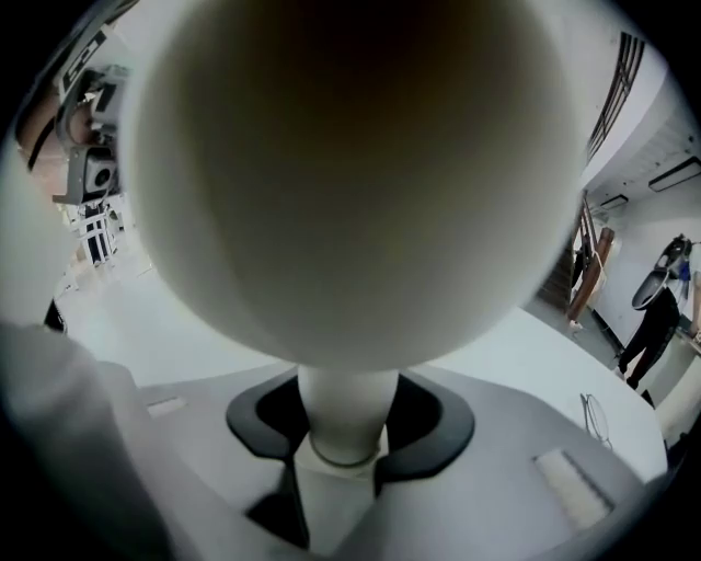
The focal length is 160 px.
The picture puts pixel (x=484, y=285) at a depth of nine centimetres.
